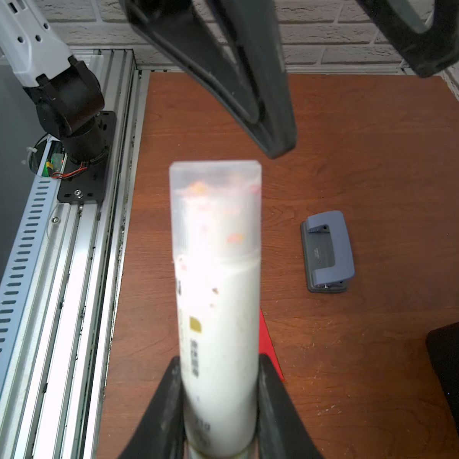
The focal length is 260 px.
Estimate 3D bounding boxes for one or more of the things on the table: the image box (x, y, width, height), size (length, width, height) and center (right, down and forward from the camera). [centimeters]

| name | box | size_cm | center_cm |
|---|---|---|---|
| gray hole punch | [301, 211, 54, 82] | [10.0, 5.5, 5.0] | [13.7, 3.2, 37.4] |

